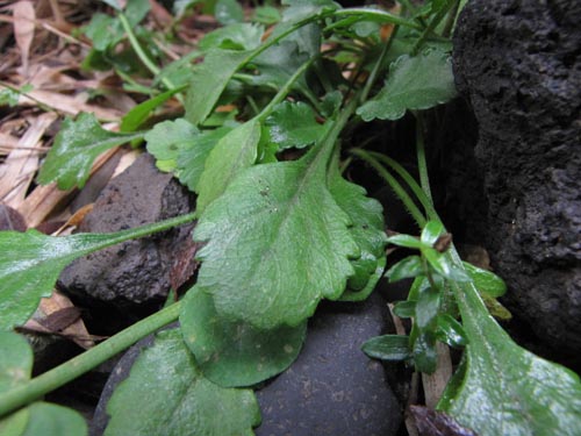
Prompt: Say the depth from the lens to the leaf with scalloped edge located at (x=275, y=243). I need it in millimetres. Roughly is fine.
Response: Approximately 186mm.

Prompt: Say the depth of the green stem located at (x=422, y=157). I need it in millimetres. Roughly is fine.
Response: Approximately 220mm.

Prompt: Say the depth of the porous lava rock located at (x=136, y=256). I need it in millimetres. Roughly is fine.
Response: Approximately 219mm.

